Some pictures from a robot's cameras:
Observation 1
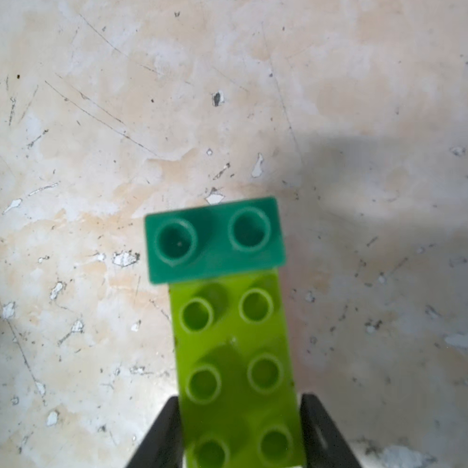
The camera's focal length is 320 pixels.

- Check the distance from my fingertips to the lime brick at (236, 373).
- 1.9 cm
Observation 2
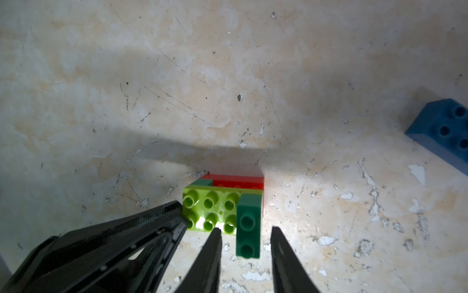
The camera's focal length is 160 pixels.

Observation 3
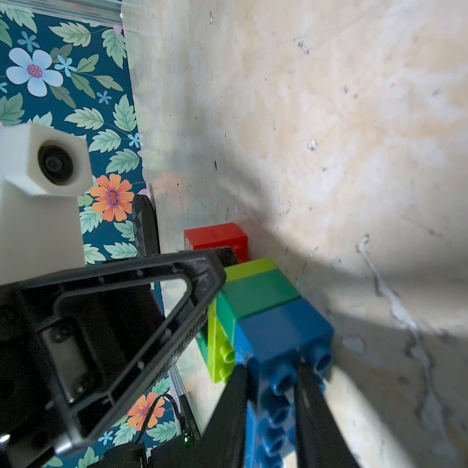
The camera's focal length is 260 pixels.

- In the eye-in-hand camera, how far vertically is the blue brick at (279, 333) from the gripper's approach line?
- 1.6 cm up
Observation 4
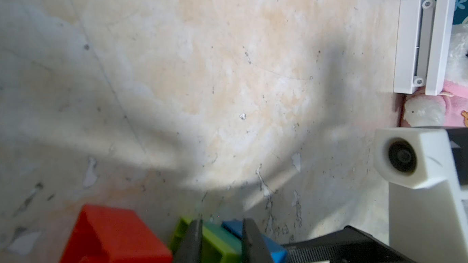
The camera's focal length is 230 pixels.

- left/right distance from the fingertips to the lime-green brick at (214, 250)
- 0.4 cm to the left
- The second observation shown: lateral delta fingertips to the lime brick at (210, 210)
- 2.3 cm to the left
